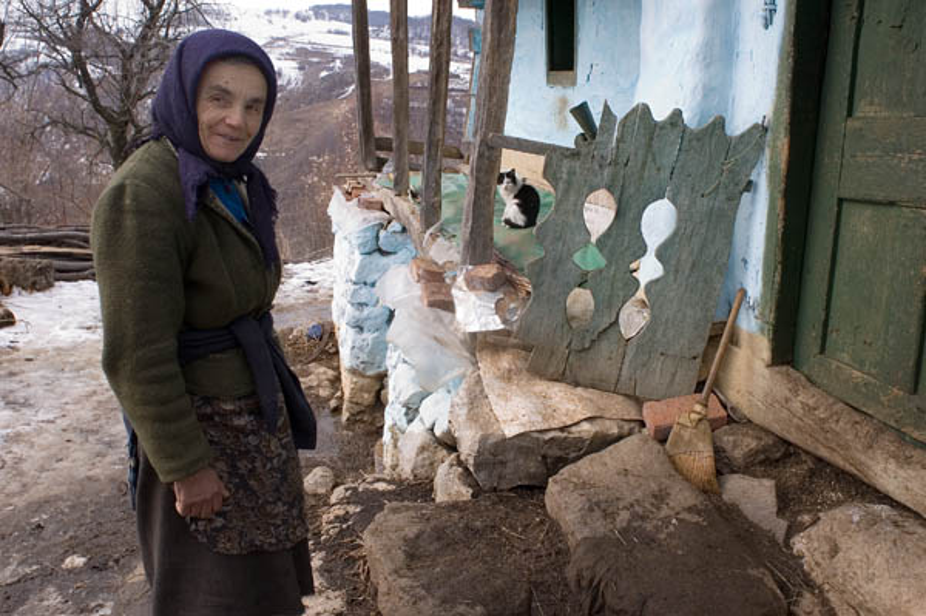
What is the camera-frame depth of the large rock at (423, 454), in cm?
347.3
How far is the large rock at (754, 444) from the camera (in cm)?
271.5
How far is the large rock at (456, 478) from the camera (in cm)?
300.2
